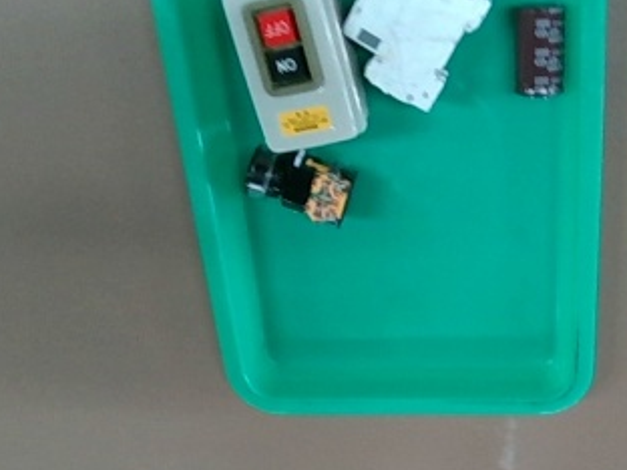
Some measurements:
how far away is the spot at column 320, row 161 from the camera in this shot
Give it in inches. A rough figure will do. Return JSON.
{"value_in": 21}
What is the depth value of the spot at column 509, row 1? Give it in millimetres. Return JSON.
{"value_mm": 460}
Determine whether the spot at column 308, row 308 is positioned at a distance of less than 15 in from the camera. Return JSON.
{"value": false}
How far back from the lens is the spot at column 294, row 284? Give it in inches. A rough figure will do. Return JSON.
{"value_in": 22}
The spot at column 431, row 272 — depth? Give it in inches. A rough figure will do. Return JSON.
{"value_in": 21}
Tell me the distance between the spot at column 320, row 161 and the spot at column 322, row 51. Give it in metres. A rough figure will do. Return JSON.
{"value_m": 0.09}
